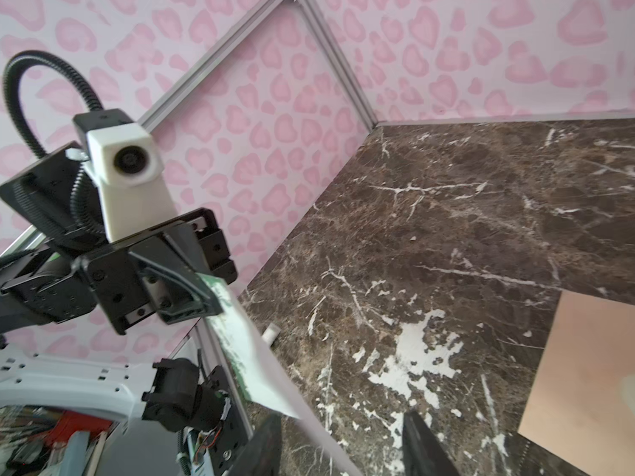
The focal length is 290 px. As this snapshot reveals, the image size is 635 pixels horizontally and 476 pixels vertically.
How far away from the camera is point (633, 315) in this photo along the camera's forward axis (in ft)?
0.87

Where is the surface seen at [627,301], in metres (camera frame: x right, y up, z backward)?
(0.328, -0.063, -0.275)

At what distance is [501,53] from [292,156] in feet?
1.76

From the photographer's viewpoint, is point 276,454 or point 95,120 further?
point 95,120

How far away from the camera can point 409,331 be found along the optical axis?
1.350 ft

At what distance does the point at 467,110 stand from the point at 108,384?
0.81m

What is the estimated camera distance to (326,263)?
0.62 metres

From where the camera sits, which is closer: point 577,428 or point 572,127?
point 577,428

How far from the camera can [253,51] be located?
0.72 metres

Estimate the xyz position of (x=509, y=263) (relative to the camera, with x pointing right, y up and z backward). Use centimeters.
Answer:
(26.8, -3.3, -37.5)

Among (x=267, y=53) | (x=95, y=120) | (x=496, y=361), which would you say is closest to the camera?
(x=95, y=120)

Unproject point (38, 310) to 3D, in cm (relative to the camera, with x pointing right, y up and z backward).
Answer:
(-27.4, -6.7, -30.5)

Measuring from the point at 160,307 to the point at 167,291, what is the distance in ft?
0.04

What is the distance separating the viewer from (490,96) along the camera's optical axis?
55.6 cm

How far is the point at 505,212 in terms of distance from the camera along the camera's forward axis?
0.42 meters

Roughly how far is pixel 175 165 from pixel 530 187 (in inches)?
28.78

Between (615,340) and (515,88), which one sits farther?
(515,88)

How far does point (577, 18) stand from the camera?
378mm

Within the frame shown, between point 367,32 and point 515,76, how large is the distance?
352mm

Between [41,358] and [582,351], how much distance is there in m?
0.68

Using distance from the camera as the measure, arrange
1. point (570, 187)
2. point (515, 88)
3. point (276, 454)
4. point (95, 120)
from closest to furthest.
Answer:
point (276, 454) → point (95, 120) → point (570, 187) → point (515, 88)

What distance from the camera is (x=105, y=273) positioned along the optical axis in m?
0.21

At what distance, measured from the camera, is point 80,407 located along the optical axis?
0.43 m
